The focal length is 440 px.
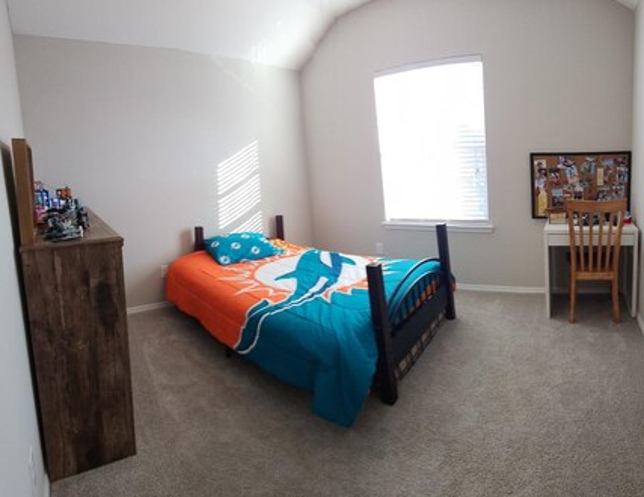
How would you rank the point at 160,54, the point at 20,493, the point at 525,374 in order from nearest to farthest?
the point at 20,493
the point at 525,374
the point at 160,54

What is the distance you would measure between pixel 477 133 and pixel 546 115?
1.96ft

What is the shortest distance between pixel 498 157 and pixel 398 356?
2.23 metres

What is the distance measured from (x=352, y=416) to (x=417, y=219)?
2627mm

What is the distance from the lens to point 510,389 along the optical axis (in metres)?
2.48

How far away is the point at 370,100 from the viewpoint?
4378mm

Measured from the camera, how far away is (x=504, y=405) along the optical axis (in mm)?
2339

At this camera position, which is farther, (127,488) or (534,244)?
(534,244)

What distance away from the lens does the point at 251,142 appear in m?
4.62

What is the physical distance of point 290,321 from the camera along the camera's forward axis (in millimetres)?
2544

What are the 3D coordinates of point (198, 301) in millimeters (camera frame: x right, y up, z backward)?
(-921, -392, -3479)

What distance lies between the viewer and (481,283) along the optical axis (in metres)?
4.10

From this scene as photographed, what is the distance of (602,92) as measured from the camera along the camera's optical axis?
3292 millimetres

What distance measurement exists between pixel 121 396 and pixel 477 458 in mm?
1643

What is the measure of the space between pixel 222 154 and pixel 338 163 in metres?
1.25

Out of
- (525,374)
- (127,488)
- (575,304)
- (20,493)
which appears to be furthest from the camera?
(575,304)

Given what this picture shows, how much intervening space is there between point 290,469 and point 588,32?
12.2 feet

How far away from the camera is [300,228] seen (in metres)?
5.19

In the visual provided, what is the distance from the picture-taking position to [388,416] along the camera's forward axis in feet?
7.67

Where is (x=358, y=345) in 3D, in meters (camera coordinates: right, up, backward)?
(0.19, -0.48, -2.26)

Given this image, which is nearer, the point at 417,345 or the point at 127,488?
the point at 127,488

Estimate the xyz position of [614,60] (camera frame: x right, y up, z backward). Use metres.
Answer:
(2.31, 1.48, -3.20)

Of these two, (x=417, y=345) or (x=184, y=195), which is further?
(x=184, y=195)
